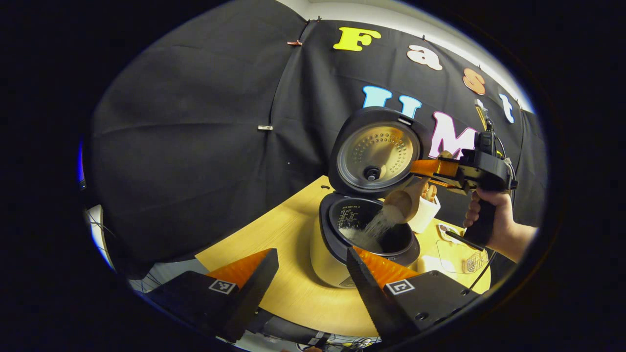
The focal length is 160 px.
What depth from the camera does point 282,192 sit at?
99.8 cm

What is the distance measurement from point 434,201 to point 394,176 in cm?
34.5

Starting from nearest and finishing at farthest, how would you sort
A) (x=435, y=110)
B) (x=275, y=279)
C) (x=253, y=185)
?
1. (x=275, y=279)
2. (x=435, y=110)
3. (x=253, y=185)

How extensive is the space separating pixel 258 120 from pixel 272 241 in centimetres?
71.0

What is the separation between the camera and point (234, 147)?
27.55 inches

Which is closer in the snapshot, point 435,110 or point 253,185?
point 435,110

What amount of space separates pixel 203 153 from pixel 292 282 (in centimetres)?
64.8

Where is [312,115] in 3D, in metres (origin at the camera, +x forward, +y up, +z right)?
(0.811, 0.409, -0.003)

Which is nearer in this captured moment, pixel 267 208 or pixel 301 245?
pixel 301 245

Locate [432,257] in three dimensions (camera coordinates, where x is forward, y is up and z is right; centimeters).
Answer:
(37.7, -32.5, 44.0)

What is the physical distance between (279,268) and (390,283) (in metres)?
0.307

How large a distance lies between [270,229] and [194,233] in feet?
1.818

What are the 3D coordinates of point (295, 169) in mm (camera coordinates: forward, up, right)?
(936, 71, -106)

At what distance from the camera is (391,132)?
281 mm

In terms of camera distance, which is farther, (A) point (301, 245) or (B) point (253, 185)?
(B) point (253, 185)

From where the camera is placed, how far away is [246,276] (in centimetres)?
8.3

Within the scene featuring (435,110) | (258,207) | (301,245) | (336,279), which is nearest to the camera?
(336,279)

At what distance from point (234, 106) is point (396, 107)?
2.656 feet

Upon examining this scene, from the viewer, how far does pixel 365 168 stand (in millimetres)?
356

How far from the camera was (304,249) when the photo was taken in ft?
1.224

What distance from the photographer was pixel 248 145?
0.782 metres

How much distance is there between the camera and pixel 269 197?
3.293 feet

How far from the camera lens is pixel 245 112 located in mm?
667
